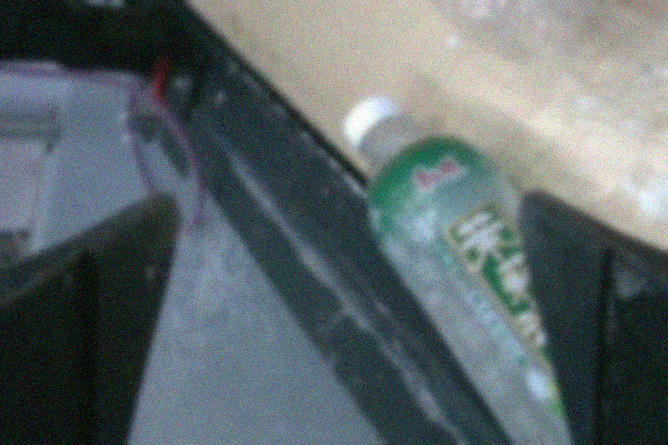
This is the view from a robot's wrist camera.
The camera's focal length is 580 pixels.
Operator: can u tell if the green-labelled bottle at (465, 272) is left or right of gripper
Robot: right
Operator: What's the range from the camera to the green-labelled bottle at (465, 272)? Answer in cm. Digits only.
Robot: 22.0
